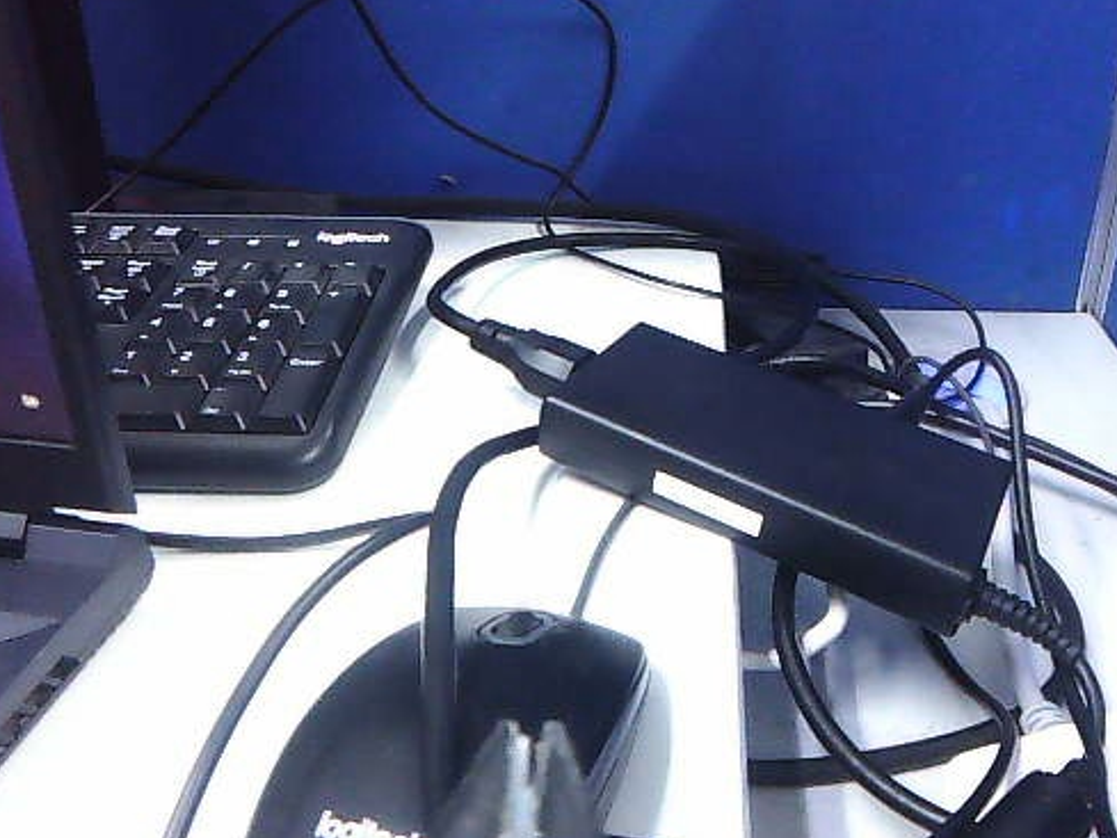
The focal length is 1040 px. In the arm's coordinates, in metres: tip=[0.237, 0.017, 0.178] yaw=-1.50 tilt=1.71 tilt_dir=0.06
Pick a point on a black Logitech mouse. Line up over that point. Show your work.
Black Logitech mouse: pixel (396, 772)
Where the gripper would land: below the image
Offset right in the image: about -0.035 m
Offset up in the image: about 0.064 m
Image right, in the arm's axes = (cos(yaw), sin(yaw)) = (cos(-1.50), sin(-1.50)) = (0.071, -0.997)
Image up, in the arm's axes = (-sin(yaw), cos(yaw)) = (0.997, 0.071)
Move = offset right * image right + offset up * image up = -0.035 * (0.071, -0.997) + 0.064 * (0.997, 0.071) = (0.061, 0.039) m
New position = tip + move = (0.237, 0.017) + (0.061, 0.039) = (0.298, 0.056) m
Length of the move = sqrt(0.061^2 + 0.039^2) = 0.072 m
Lined up before the move (within 0.02 m)? 0.072 >= 0.02, so no
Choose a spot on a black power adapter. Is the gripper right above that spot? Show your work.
Black power adapter: pixel (786, 466)
Where the gripper would land: below the image
Offset right in the image: about 0.050 m
Offset up in the image: about 0.186 m
Image right, in the arm's axes = (cos(yaw), sin(yaw)) = (cos(-1.50), sin(-1.50)) = (0.071, -0.997)
Image up, in the arm's axes = (-sin(yaw), cos(yaw)) = (0.997, 0.071)
Move = offset right * image right + offset up * image up = 0.050 * (0.071, -0.997) + 0.186 * (0.997, 0.071) = (0.189, -0.037) m
New position = tip + move = (0.237, 0.017) + (0.189, -0.037) = (0.426, -0.020) m
Length of the move = sqrt(0.189^2 + (-0.037)^2) = 0.193 m
Lined up (within 0.02 m)? 0.193 >= 0.02, so no
